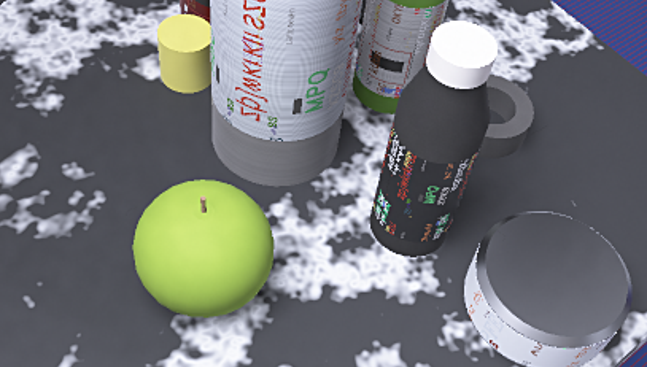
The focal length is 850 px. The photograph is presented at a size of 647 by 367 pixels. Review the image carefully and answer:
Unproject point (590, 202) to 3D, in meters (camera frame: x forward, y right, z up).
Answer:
(0.513, 0.165, -0.012)

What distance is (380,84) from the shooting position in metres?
0.52

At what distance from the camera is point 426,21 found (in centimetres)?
48.5

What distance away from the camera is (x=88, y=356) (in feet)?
1.38

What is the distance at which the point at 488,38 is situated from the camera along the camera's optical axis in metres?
0.38

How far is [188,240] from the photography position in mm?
395

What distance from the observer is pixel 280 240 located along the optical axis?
47.3 centimetres

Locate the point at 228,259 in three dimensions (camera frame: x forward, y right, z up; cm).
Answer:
(39.7, -4.4, -3.6)

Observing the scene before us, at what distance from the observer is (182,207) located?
40.4 centimetres

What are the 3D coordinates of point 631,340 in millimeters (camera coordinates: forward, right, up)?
(455, 171, -87)

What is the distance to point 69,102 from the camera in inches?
20.49

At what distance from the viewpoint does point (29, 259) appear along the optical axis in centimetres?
45.0
